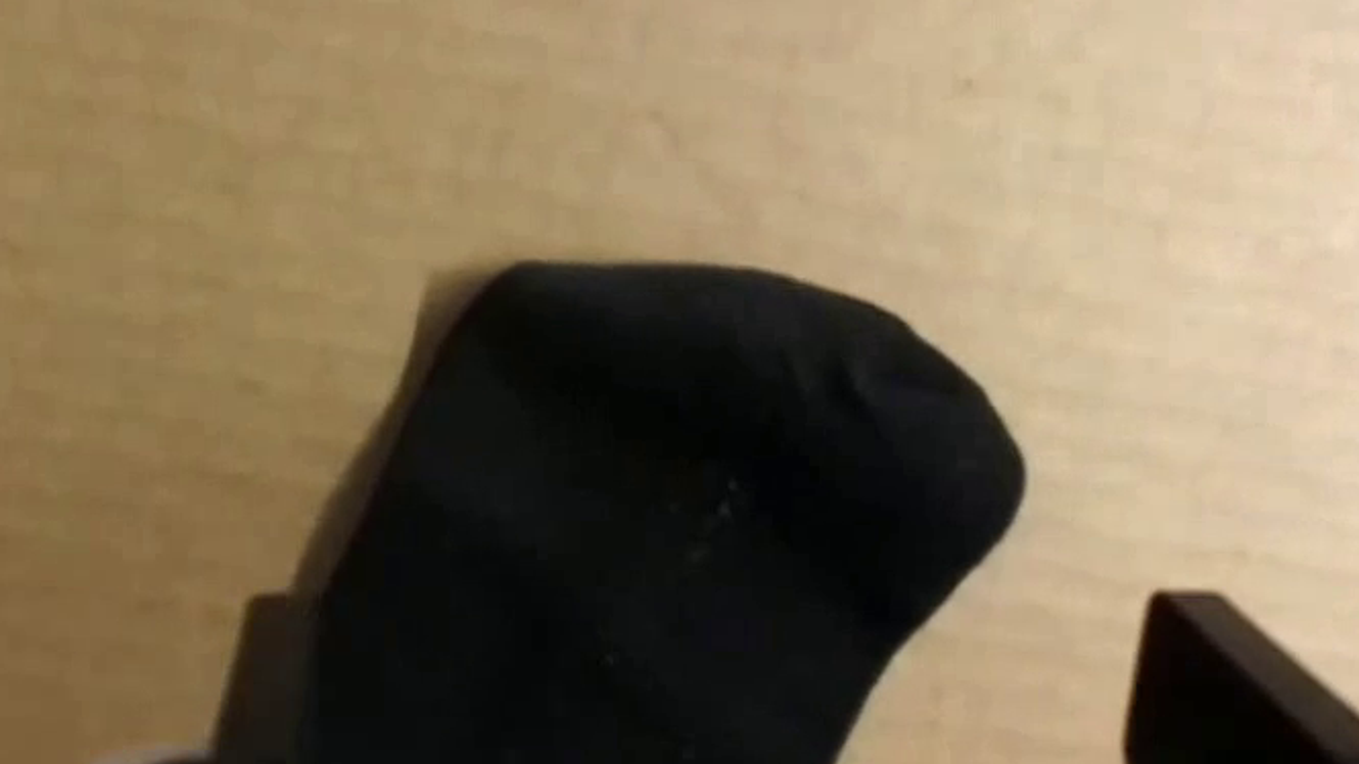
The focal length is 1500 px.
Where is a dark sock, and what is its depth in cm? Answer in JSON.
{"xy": [699, 487], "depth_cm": 20.9}
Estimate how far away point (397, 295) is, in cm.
20.9
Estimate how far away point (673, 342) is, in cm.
20.4
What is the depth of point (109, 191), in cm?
20.4
